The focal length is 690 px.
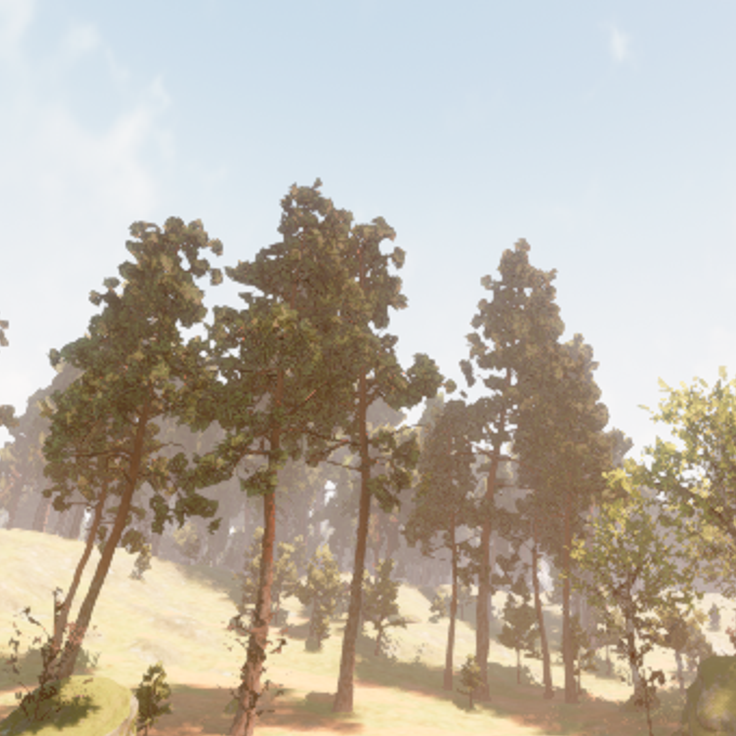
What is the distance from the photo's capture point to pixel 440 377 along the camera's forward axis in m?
51.7

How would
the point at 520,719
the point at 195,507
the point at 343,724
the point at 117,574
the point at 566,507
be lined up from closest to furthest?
the point at 195,507 → the point at 343,724 → the point at 520,719 → the point at 566,507 → the point at 117,574

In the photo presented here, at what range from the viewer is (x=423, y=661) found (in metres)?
72.4

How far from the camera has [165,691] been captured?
1419 inches

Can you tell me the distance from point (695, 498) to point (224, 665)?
4094cm

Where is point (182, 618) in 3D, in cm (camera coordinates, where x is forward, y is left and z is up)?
(7414, 1704, -2356)

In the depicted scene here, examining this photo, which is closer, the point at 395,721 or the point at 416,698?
the point at 395,721

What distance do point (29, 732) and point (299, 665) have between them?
38.1 metres

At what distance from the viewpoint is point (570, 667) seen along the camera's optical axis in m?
59.2

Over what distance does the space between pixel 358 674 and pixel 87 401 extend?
3516 cm

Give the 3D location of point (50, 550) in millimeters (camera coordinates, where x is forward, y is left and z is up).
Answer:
(85727, 33964, -19357)

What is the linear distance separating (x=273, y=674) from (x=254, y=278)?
3286 centimetres

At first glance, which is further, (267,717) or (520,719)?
(520,719)

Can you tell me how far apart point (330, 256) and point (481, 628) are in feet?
115

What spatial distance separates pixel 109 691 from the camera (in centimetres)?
3271

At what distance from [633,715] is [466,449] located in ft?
86.8

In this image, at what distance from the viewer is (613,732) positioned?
48044 mm

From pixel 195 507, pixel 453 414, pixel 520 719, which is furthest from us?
pixel 453 414

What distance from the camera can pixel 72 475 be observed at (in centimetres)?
5480

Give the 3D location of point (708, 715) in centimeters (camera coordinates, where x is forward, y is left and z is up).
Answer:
(4113, -2033, -2023)

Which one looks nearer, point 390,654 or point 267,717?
point 267,717

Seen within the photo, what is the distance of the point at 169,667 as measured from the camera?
6283 centimetres

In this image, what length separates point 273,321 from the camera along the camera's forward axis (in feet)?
146
